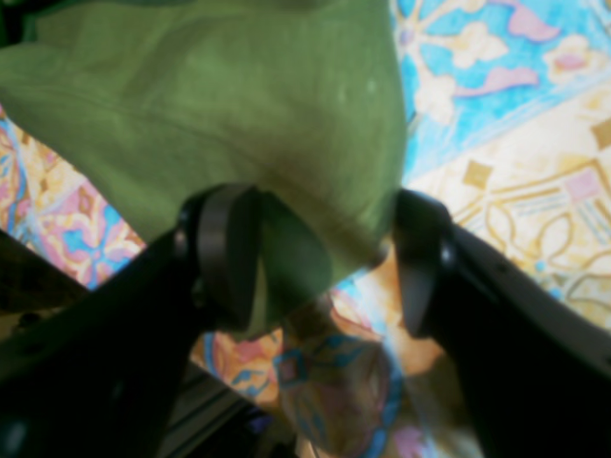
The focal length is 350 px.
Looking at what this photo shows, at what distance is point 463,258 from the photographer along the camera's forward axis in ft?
0.250

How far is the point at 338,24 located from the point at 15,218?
23.1 cm

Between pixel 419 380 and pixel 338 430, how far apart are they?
0.118ft

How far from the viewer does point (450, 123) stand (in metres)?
0.109

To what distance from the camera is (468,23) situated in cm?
10.5

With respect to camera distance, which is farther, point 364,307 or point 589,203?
point 364,307

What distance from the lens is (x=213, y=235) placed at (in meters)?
0.081

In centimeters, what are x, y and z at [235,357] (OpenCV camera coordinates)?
(-2.9, 5.5, 15.0)

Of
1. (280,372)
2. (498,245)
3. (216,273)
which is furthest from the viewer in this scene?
(280,372)

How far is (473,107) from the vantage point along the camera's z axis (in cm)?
10.6

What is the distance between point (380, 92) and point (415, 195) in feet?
0.111

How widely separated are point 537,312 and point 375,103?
71 mm

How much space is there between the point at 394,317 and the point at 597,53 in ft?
0.318

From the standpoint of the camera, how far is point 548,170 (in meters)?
0.097

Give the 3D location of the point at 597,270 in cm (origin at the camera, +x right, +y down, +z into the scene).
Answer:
(8.1, 1.2, 9.2)

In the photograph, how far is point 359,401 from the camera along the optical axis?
0.403ft

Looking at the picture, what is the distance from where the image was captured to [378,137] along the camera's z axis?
0.337 ft

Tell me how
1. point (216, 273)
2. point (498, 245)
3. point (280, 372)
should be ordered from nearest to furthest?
point (216, 273) < point (498, 245) < point (280, 372)

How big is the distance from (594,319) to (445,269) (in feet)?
0.180

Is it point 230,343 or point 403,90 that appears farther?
point 230,343

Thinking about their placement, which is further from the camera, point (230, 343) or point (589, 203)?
point (230, 343)

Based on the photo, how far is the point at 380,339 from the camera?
12.1 centimetres

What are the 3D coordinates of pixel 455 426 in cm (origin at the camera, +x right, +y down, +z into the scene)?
(4.9, 6.4, 11.0)
